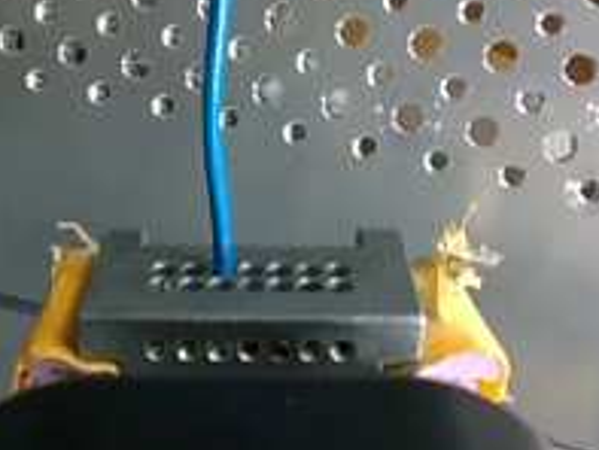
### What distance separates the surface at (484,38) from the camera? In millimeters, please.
It's 243 mm away.

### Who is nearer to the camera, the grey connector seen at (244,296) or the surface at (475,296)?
I'd say the grey connector seen at (244,296).

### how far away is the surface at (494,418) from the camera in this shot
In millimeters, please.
86 mm.

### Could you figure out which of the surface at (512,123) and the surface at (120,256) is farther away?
Looks like the surface at (512,123).

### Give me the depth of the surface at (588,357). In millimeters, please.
Looks like 251 mm.

